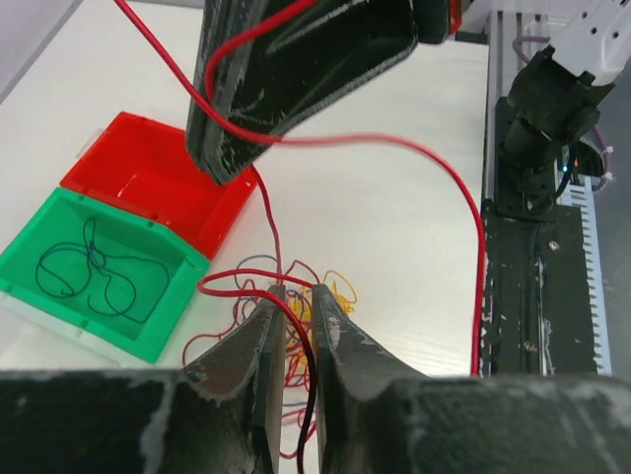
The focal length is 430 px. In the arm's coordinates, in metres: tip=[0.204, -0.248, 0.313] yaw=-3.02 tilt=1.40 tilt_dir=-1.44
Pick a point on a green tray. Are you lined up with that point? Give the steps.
Green tray: pixel (95, 264)
Spot straight below the gripper: (320, 411)
Offset right in the picture ≈ -0.257 m
Offset up in the picture ≈ 0.161 m
Picture right, in the arm's axes = (cos(yaw), sin(yaw)) = (cos(-3.02), sin(-3.02)) = (-0.993, -0.121)
Picture up, in the arm's axes = (-sin(yaw), cos(yaw)) = (0.121, -0.993)
Move = offset right × picture right + offset up × picture up = -0.257 × (-0.993, -0.121) + 0.161 × (0.121, -0.993) = (0.275, -0.129) m
Goal = tip + move = (0.204, -0.248) + (0.275, -0.129) = (0.479, -0.377) m
Length of the move = √(0.275² + (-0.129)²) = 0.304 m
Lined up (within 0.02 m)? 0.304 ≥ 0.02, so no
